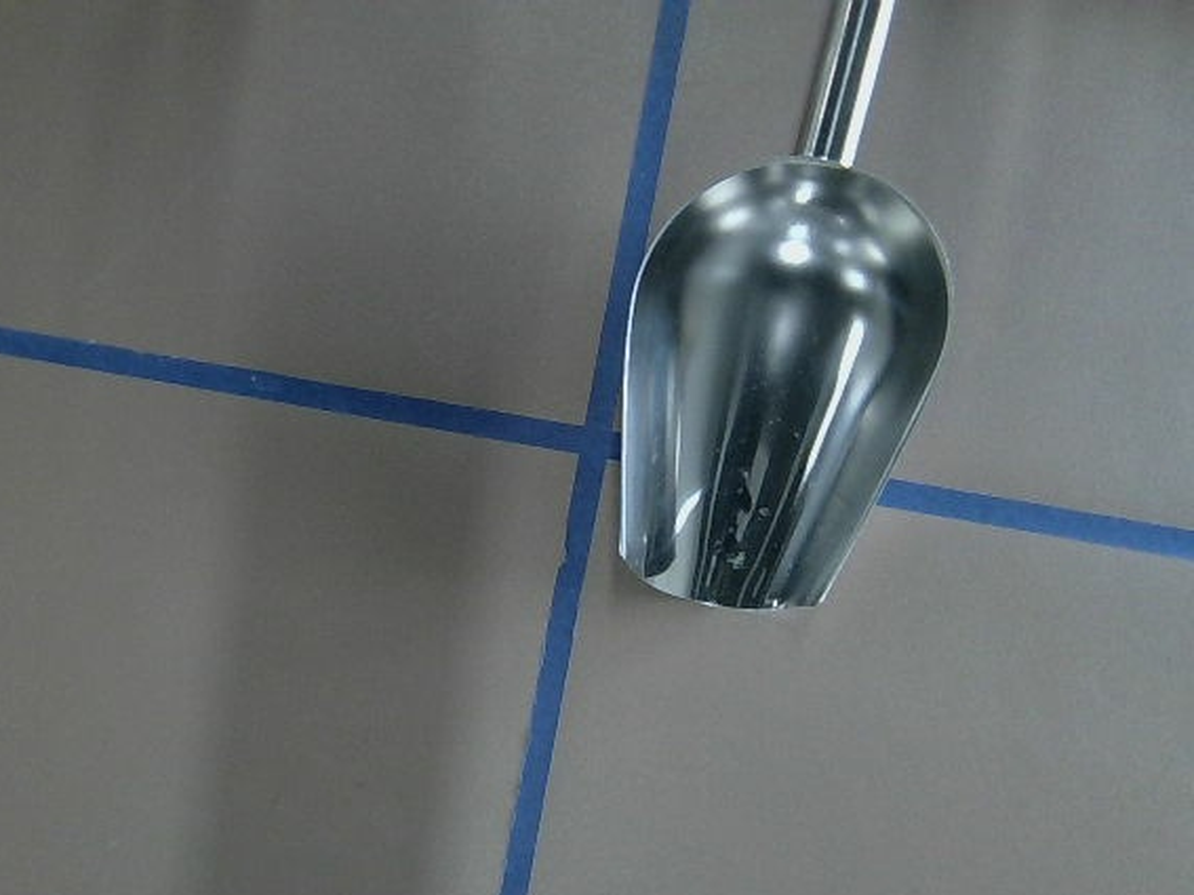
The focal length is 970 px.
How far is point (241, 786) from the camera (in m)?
0.364
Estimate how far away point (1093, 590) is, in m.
0.340
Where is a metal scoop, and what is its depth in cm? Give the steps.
Location: (794, 293)
Opposite edges: (639, 277), (947, 324)
Size in the image = sqrt((947 - 639)**2 + (324 - 277)**2) = 312 px
True size ~ 10.1 cm
Distance = focal length * true size / size in the image = 970 * 10.1 / 312 = 31.4 cm
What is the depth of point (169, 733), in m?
0.365
